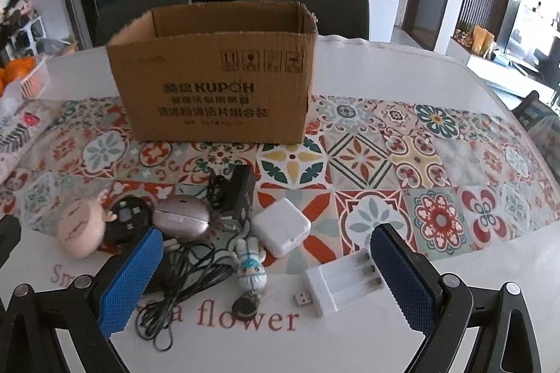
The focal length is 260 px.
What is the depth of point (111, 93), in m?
0.43
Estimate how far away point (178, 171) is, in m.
0.30
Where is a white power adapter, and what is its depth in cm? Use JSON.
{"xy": [337, 282], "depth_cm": 20.5}
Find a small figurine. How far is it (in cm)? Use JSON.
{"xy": [249, 256], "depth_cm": 21.2}
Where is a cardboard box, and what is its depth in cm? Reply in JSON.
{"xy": [203, 70], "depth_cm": 24.7}
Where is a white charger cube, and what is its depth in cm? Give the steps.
Location: (281, 226)
Opposite edges: (262, 243), (299, 210)
Size in pixels = √((299 - 262)² + (243 - 210)²) = 50 px
Real size ≈ 4.5 cm
Depth = focal length × real size / size in pixels = 260 × 4.5 / 50 = 23.4 cm
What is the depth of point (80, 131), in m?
0.35
